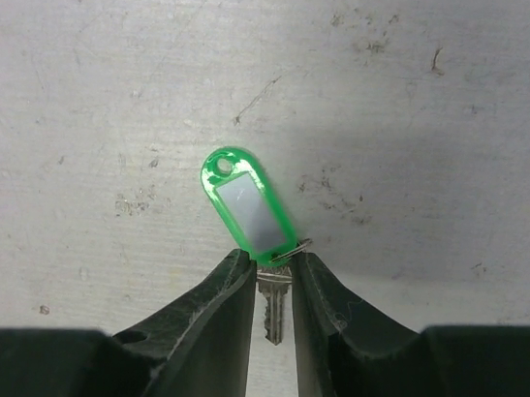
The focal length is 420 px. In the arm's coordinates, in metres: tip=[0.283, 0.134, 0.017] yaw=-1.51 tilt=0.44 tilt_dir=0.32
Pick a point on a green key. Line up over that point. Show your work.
Green key: at (248, 202)
Spot straight below the gripper: (275, 239)
Gap right in the image ≈ -0.010 m
Gap up in the image ≈ 0.014 m
Image right, in the arm's axes = (cos(yaw), sin(yaw)) = (cos(-1.51), sin(-1.51)) = (0.061, -0.998)
Image up, in the arm's axes = (-sin(yaw), cos(yaw)) = (0.998, 0.061)
Move = gap right × image right + gap up × image up = -0.010 × (0.061, -0.998) + 0.014 × (0.998, 0.061) = (0.013, 0.011) m
Goal = tip + move = (0.283, 0.134) + (0.013, 0.011) = (0.296, 0.145) m
Length of the move = √(0.013² + 0.011²) = 0.017 m
Lined up before moving (within 0.02 m)? 0.017 < 0.02, so yes
